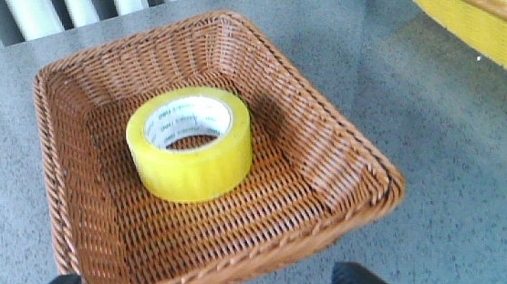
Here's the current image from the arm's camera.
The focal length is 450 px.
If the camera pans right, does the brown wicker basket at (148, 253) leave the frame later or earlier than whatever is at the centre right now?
Earlier

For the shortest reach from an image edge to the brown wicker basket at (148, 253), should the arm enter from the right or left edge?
Left

